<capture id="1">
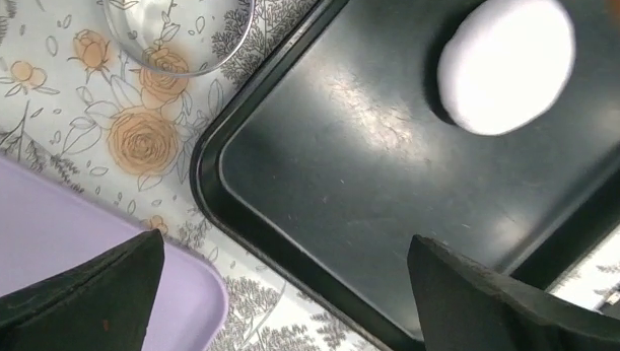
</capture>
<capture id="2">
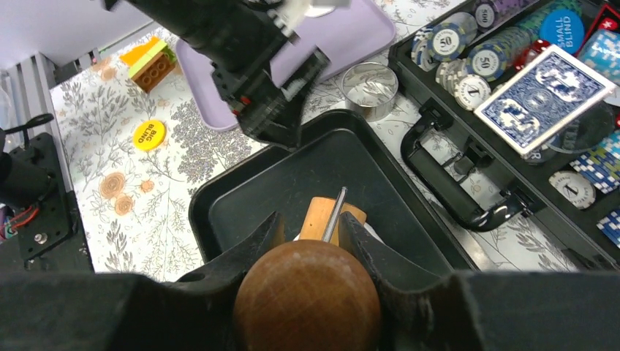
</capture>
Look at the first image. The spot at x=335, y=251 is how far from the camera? I'd say 28.5 centimeters.
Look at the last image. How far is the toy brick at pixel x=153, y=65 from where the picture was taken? That's 49.1 centimeters.
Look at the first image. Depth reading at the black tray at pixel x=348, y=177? Approximately 27.4 centimeters.
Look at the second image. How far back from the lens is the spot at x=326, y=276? About 7.1 centimeters.
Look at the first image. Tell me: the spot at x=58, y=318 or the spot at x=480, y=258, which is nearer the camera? The closer one is the spot at x=58, y=318.
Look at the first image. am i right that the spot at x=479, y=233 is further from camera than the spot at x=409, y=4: yes
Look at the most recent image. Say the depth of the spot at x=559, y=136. Roughly 30.0 centimeters.
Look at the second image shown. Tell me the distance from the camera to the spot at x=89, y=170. Around 46.2 centimeters.
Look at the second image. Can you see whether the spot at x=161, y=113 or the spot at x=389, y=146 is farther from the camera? the spot at x=161, y=113
